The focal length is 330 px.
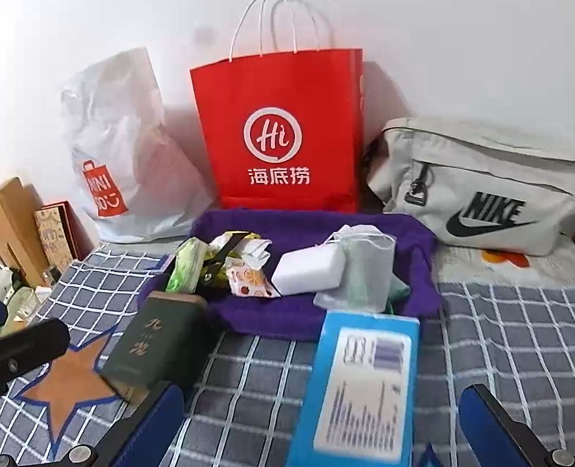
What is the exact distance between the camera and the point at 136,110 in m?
0.422

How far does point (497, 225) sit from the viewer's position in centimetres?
40.5

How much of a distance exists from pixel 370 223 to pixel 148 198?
0.340 metres

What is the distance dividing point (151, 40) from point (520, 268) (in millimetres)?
743

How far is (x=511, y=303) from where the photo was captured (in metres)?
0.348

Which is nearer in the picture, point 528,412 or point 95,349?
point 528,412

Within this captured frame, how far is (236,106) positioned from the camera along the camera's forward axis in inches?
17.66

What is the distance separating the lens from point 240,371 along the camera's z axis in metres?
0.324

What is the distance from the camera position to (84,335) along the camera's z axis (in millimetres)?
391

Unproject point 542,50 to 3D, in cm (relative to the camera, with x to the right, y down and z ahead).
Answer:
(40.1, -33.5, 36.8)

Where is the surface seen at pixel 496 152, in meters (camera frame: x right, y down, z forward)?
(0.285, -0.126, 0.387)

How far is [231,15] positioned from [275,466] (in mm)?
630

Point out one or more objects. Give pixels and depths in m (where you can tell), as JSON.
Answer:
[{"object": "purple towel", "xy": [401, 237]}, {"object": "bed", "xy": [530, 334], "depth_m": 0.304}]

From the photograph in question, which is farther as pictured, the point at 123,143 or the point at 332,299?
the point at 123,143

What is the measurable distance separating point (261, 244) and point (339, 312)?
170 mm

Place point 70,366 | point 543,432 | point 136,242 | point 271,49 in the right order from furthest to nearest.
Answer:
point 136,242
point 271,49
point 70,366
point 543,432

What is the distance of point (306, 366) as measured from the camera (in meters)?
0.319

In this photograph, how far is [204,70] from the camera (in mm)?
428
